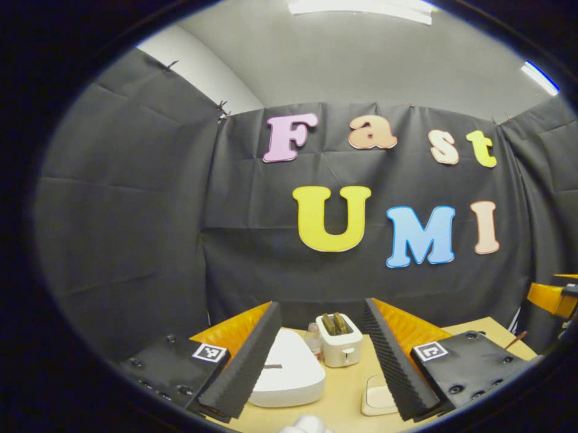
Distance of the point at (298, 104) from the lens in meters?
Around 0.984 metres
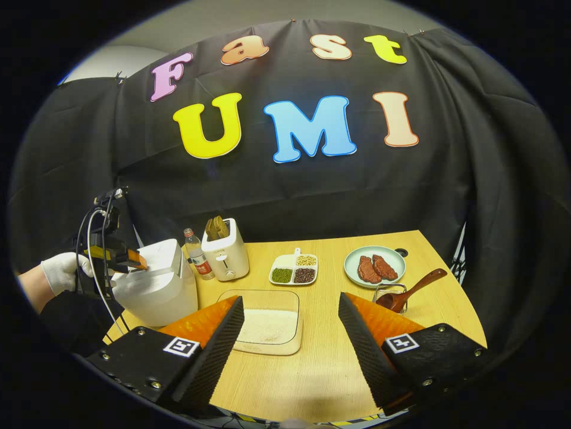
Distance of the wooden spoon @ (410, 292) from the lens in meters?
Around 0.297 metres
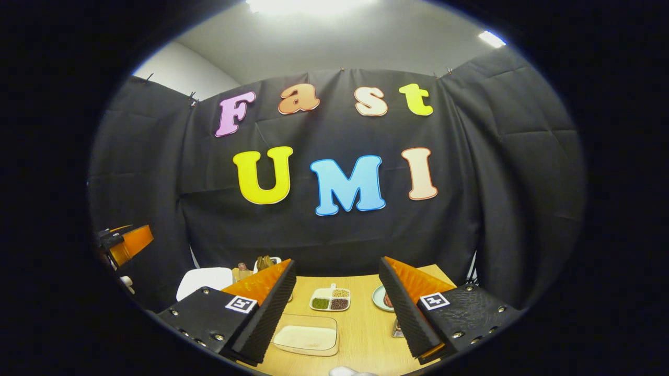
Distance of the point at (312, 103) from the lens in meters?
Around 0.830 metres
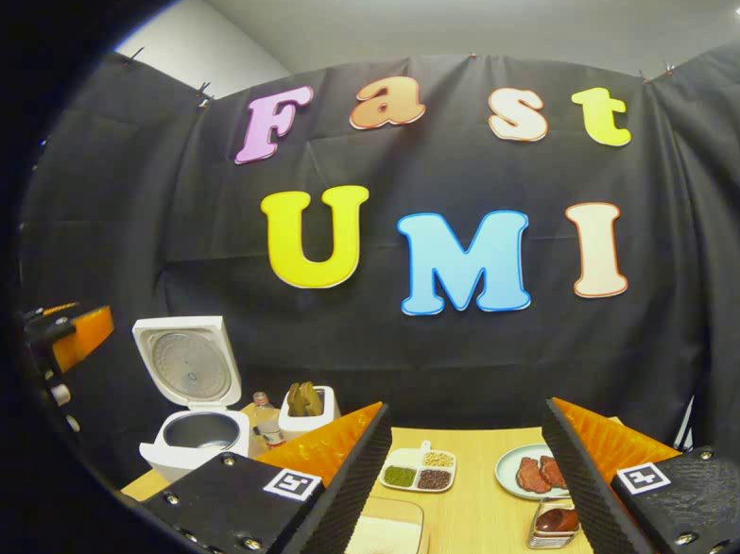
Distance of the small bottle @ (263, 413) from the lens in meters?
Around 0.572 metres
